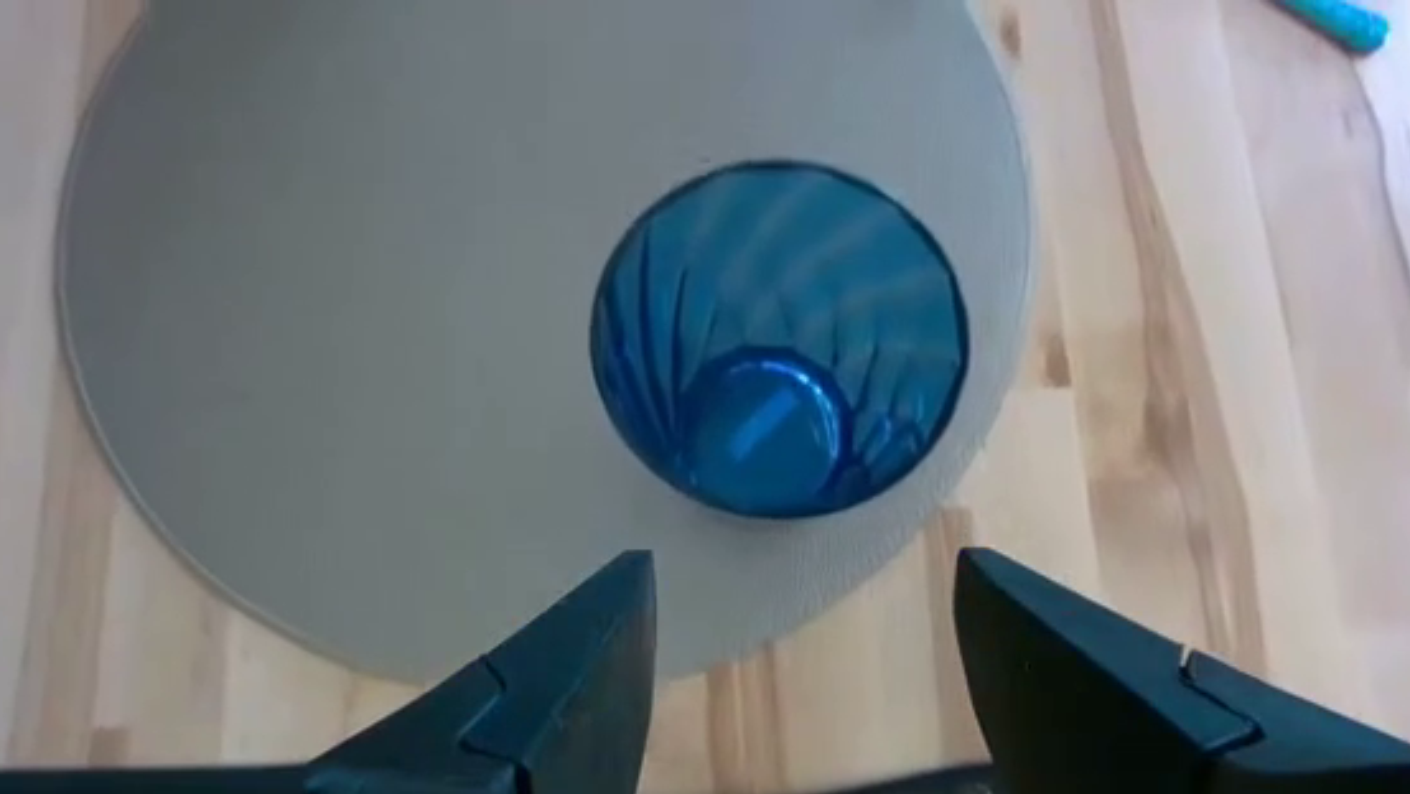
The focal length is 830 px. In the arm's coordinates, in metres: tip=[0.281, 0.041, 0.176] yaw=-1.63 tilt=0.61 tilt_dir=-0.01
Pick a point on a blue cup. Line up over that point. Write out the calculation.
Blue cup: at (782, 347)
Where the gripper would land: (794, 635)
Error right in the image ≈ -0.004 m
Error up in the image ≈ 0.101 m
Image right, in the arm's axes = (cos(yaw), sin(yaw)) = (cos(-1.63), sin(-1.63)) = (-0.059, -0.998)
Image up, in the arm's axes = (-sin(yaw), cos(yaw)) = (0.998, -0.059)
Move = error right · image right + error up · image up = -0.004 · (-0.059, -0.998) + 0.101 · (0.998, -0.059) = (0.101, -0.002) m
Target = tip + move = (0.281, 0.041) + (0.101, -0.002) = (0.382, 0.039) m
Distance to move = √(0.101² + (-0.002)²) = 0.101 m
Already lined up (within 0.02 m)? 0.101 ≥ 0.02, so no
